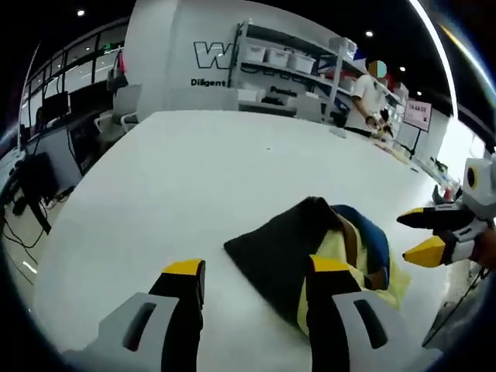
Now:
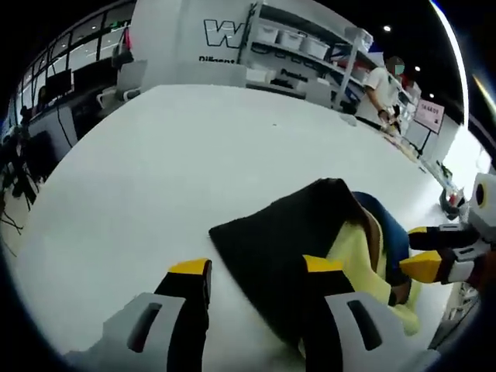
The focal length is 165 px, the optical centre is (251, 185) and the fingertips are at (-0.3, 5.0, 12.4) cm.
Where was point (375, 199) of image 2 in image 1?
[353, 209]
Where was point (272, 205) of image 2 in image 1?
[269, 223]
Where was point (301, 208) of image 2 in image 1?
[291, 223]
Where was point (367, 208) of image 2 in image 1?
[345, 217]
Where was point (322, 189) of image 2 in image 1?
[308, 206]
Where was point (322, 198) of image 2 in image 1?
[308, 214]
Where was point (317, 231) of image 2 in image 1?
[305, 241]
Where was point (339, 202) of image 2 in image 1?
[321, 216]
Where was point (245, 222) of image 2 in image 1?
[250, 237]
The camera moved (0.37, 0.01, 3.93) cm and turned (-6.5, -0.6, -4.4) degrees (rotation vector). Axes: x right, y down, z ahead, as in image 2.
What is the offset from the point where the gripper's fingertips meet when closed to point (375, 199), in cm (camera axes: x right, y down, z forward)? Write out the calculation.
Match in image 1: (353, 209)
Lens distortion: too large to triangulate
Depth by eye ≈ 13.9 cm
Right of the camera ≈ 13.2 cm
Down from the camera ≈ 1.5 cm
From the fingertips = (right, down, depth) - fingertips = (13.2, 1.5, 13.9) - (-0.3, 5.0, 12.4) = (13.5, -3.5, 1.5) cm
If I closed now, would that point be between the fingertips? no
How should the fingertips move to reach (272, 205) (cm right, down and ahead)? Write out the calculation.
Match in image 1: (269, 223)
Lens distortion: small
Corrected for the turn = (269, 223) rotated by (6.5, 0.6, 4.4) degrees = (268, 205)
Parallax in x = 268 - 272 = -4 px, too small to triangulate
Depth by eye ≈ 17.1 cm
Right of the camera = (x - centre x) * depth / focal length = (272 - 251) * 17.1 / 165 = 2.2 cm
Down from the camera = (y - centre y) * depth / focal length = (205 - 185) * 17.1 / 165 = 2.1 cm
From the fingertips = (right, down, depth) - fingertips = (2.2, 2.1, 17.1) - (-0.3, 5.0, 12.4) = (2.5, -2.9, 4.7) cm
If I closed now, would that point be between the fingertips? no
